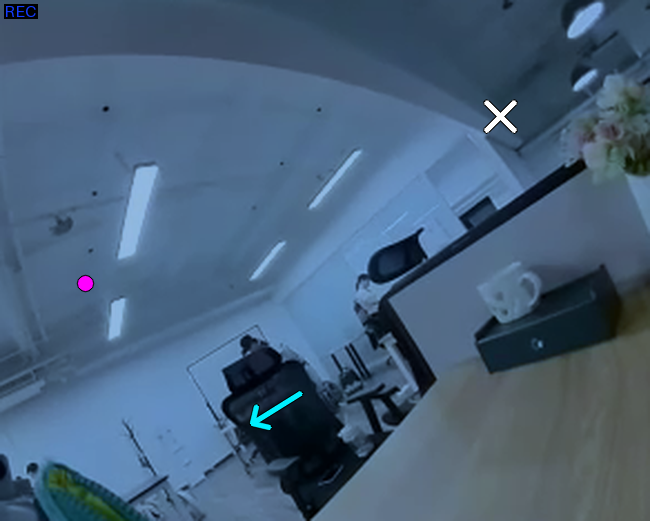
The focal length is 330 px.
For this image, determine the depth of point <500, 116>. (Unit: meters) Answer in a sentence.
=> The estimated depth of point <500, 116> from the camera is 4.73 m.
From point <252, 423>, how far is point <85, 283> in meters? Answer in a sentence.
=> The 3D distance between point <252, 423> and point <85, 283> comes to 3.75 m.
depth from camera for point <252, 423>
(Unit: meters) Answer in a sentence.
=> Relative to the camera, point <252, 423> sits at a depth of 1.45 m.
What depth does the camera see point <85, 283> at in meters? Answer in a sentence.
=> The depth of point <85, 283> is 3.84 m.
